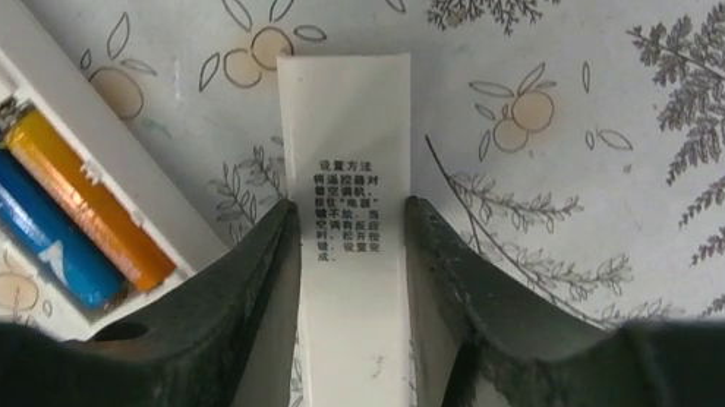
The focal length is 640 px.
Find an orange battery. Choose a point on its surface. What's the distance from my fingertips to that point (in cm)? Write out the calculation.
Where the fingertips would meet: at (352, 214), depth ≈ 14.9 cm
Orange battery: at (32, 139), depth ≈ 12.0 cm
Forward = object depth − fingertip depth = 12.0 − 14.9 = -2.9 cm
Right of the fingertips ≈ -6.1 cm
Down from the fingertips ≈ -1.8 cm
Distance = √(forward² + right² + down²) = √((-2.9)² + (-6.1)² + (-1.8)²) = 7.0 cm
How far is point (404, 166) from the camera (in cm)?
14.7
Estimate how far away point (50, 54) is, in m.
0.129
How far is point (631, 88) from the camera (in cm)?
14.5
